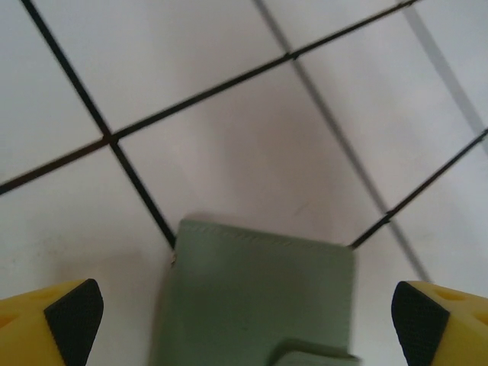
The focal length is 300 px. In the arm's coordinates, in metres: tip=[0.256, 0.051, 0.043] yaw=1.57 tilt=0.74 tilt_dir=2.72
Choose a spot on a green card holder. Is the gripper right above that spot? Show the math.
Green card holder: at (259, 293)
Spot straight below the gripper: (216, 281)
Error right in the image ~ 0.020 m
Error up in the image ~ -0.006 m
Image right, in the arm's axes = (cos(yaw), sin(yaw)) = (cos(1.57), sin(1.57)) = (0.001, 1.000)
Image up, in the arm's axes = (-sin(yaw), cos(yaw)) = (-1.000, 0.001)
Move = error right * image right + error up * image up = 0.020 * (0.001, 1.000) + (-0.006) * (-1.000, 0.001) = (0.006, 0.020) m
New position = tip + move = (0.256, 0.051) + (0.006, 0.020) = (0.262, 0.071) m
Distance to move = sqrt(0.006**2 + 0.020**2) = 0.021 m
Lined up (within 0.02 m)? 0.021 >= 0.02, so no
